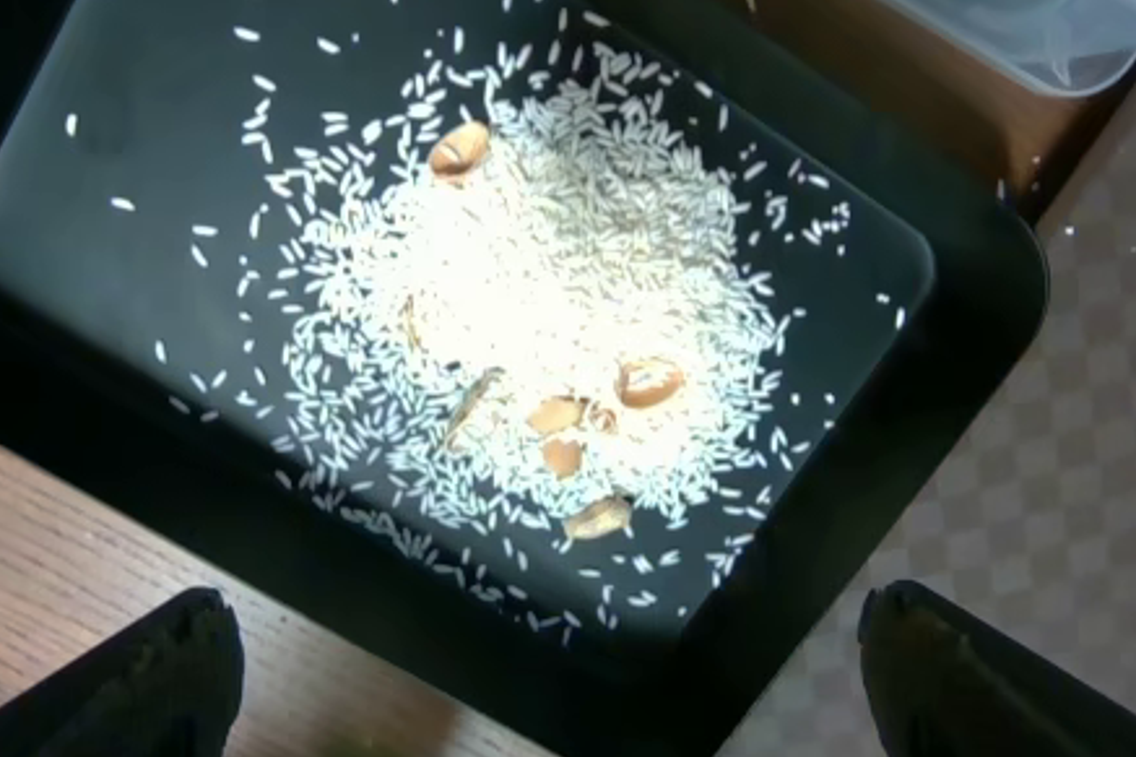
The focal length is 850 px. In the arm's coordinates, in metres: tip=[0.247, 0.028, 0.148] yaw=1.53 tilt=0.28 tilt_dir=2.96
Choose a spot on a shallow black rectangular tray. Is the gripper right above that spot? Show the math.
Shallow black rectangular tray: pixel (632, 706)
Going straight down, the gripper lands at: (520, 356)
Gap right in the image ≈ 0.037 m
Gap up in the image ≈ -0.110 m
Image right, in the arm's axes = (cos(yaw), sin(yaw)) = (cos(1.53), sin(1.53)) = (0.041, 0.999)
Image up, in the arm's axes = (-sin(yaw), cos(yaw)) = (-0.999, 0.041)
Move = gap right × image right + gap up × image up = 0.037 × (0.041, 0.999) + (-0.110) × (-0.999, 0.041) = (0.111, 0.032) m
New position = tip + move = (0.247, 0.028) + (0.111, 0.032) = (0.358, 0.060) m
Length of the move = √(0.111² + 0.032²) = 0.116 m
Lined up (within 0.02 m)? 0.116 ≥ 0.02, so no
